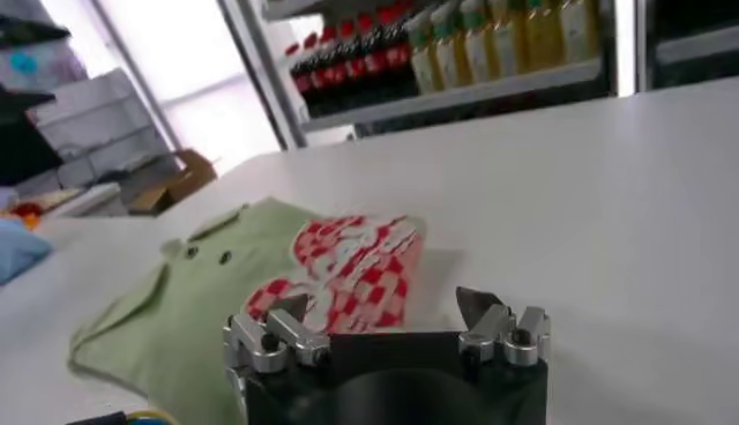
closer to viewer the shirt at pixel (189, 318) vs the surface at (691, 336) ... the surface at (691, 336)
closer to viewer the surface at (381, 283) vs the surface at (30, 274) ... the surface at (381, 283)
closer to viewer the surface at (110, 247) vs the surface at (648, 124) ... the surface at (648, 124)
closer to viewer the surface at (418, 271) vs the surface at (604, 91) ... the surface at (418, 271)
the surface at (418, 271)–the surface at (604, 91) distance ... 28.8 in
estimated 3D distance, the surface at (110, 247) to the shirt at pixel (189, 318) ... 15.6 in
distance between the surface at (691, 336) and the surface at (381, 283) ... 6.8 in
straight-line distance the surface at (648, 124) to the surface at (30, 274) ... 35.4 in
